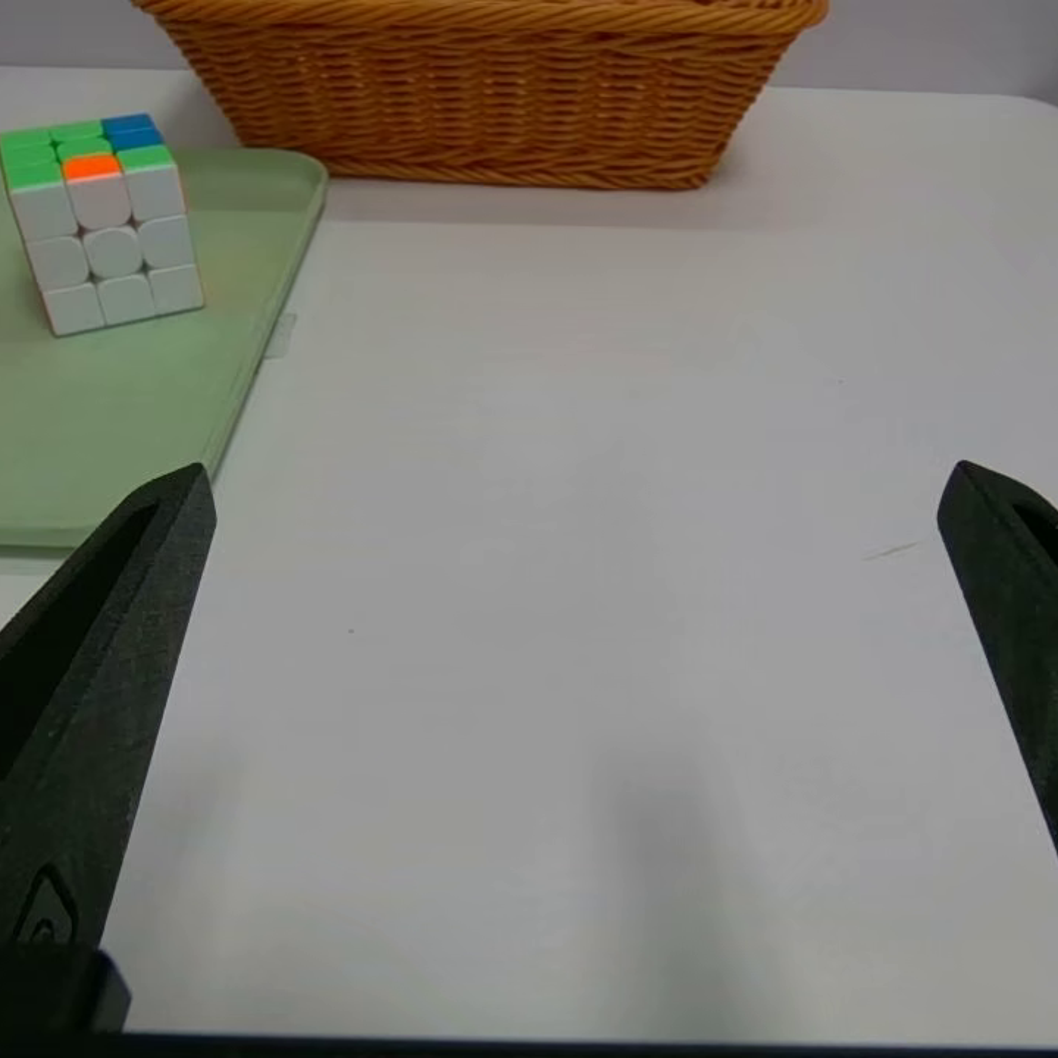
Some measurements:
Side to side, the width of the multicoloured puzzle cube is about 0.053 metres.
